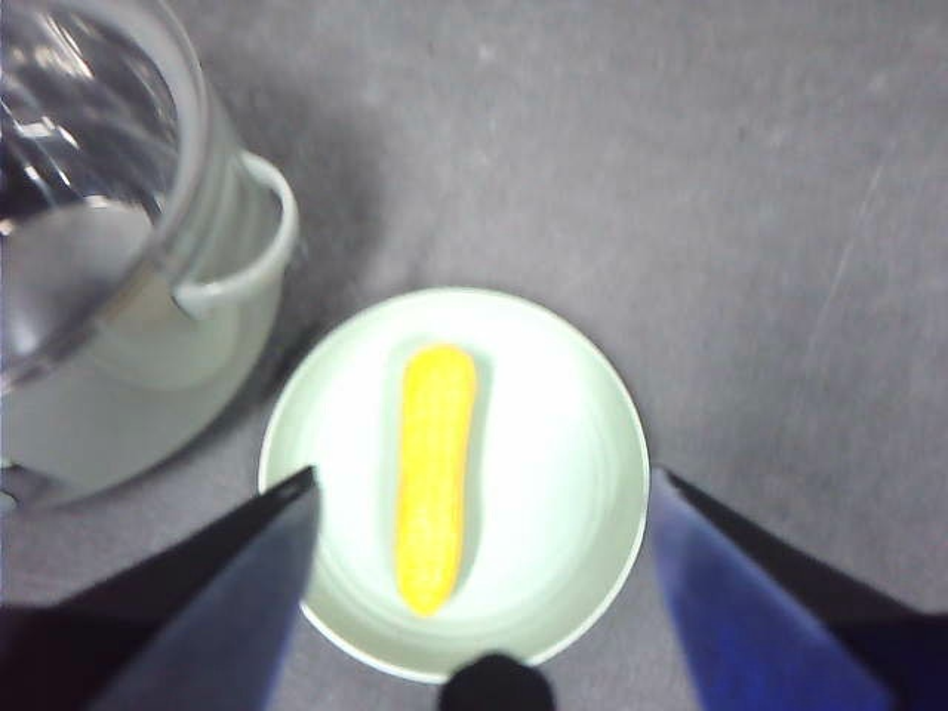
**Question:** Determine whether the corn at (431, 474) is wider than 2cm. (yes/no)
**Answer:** Yes.

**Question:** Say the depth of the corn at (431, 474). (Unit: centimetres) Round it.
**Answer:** 33

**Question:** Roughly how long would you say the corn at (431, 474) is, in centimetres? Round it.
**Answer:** 14

